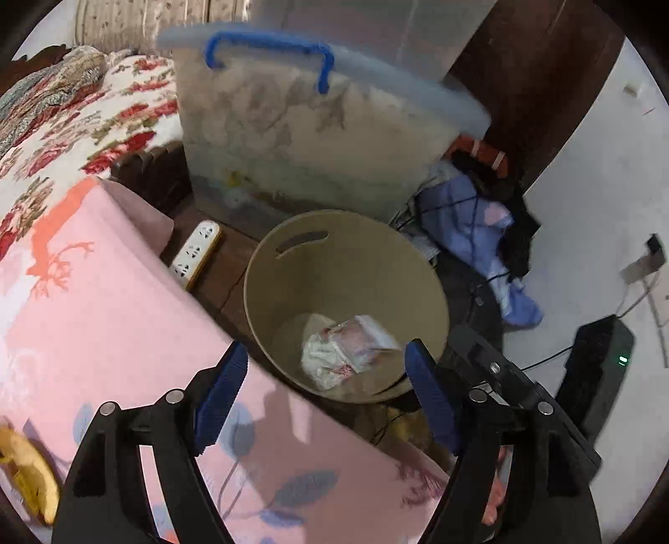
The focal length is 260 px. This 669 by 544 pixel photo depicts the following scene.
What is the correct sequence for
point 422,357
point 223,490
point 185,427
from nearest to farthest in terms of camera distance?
point 185,427 < point 422,357 < point 223,490

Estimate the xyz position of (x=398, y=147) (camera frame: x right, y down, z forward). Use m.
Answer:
(0.082, -0.153, 0.259)

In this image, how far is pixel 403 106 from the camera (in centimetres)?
21.3

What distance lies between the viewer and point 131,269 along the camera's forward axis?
0.182 metres

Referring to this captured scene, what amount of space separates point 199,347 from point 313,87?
0.279 metres

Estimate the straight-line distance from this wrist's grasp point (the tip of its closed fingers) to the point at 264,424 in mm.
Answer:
80

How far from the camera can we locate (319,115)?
0.824 ft

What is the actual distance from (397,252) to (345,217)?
8.0 centimetres

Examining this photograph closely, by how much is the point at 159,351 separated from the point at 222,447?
0.272 feet

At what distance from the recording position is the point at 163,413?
6.0cm

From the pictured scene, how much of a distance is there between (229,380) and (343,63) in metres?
0.276

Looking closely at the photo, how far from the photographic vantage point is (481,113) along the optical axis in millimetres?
190

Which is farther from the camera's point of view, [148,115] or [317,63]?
[148,115]

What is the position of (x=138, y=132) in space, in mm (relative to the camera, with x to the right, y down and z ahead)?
(-439, -344, 397)

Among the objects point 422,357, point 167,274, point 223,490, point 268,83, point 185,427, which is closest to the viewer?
point 185,427

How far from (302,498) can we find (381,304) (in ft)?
0.889

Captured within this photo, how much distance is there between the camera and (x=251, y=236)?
0.489m

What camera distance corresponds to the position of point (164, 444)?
0.161 feet

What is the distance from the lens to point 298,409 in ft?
0.535

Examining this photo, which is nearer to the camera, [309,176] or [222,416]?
[222,416]

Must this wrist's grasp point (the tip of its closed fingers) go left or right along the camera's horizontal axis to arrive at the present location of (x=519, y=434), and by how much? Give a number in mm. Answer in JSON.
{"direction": "right", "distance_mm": 63}

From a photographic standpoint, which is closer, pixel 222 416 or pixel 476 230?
pixel 222 416

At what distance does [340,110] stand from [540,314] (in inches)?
28.42

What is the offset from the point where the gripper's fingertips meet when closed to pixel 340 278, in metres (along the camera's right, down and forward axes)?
(0.020, -0.037, 0.241)

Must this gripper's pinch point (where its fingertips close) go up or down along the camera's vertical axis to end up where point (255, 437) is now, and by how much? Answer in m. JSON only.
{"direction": "down", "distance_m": 0.072}

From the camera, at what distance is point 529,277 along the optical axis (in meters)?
0.644

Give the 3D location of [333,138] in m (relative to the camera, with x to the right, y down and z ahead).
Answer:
(0.007, -0.169, 0.273)
